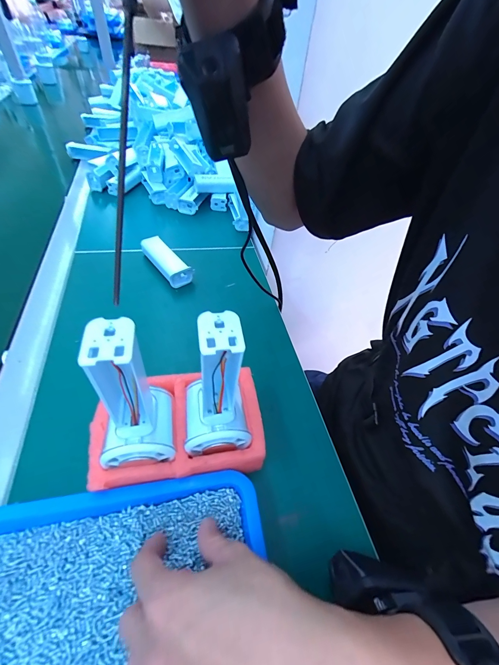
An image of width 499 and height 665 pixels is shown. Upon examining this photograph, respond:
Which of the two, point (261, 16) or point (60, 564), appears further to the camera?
point (60, 564)

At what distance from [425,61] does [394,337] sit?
0.709 ft

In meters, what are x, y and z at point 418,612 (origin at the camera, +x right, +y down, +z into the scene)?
(0.094, 0.156, 0.161)

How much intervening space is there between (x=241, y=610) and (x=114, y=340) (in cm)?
15.1

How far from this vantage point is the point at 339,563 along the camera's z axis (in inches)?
7.97

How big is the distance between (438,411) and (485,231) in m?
0.147

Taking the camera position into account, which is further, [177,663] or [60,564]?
[60,564]

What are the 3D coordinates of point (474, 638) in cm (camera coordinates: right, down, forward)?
(11.4, 15.6, 14.7)

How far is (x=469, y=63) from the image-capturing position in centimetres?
17.5

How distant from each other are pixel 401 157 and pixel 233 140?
136 millimetres

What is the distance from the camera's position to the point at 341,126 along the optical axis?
237 mm

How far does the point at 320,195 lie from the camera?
0.887ft

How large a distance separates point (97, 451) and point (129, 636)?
0.117 metres

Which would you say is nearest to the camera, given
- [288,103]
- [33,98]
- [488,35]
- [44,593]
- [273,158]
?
[488,35]

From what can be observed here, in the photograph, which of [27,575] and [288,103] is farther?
[288,103]

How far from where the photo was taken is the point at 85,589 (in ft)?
0.676

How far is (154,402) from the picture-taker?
0.247 metres

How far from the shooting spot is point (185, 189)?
604 millimetres

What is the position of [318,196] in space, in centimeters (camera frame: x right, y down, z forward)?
(6.5, -12.8, 27.2)

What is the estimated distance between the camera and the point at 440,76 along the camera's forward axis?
7.35 inches

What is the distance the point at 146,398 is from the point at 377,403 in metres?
0.258

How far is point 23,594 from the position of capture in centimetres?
20.1

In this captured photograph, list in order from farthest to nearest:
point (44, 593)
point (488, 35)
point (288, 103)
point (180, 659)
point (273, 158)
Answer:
point (273, 158) → point (288, 103) → point (44, 593) → point (488, 35) → point (180, 659)
